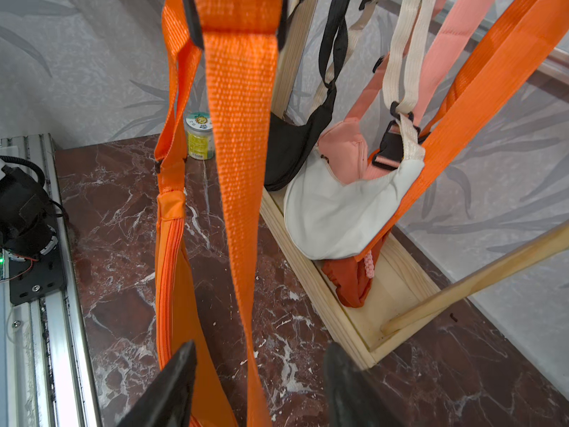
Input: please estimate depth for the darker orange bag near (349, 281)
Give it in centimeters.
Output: around 41.4 centimeters
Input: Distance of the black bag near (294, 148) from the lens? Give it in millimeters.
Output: around 514 millimeters
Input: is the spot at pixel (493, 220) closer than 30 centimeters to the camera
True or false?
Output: false
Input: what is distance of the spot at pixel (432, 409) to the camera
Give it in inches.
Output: around 16.9 inches
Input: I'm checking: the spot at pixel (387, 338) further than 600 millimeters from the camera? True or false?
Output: false
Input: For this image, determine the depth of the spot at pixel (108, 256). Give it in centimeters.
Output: around 41.4 centimeters
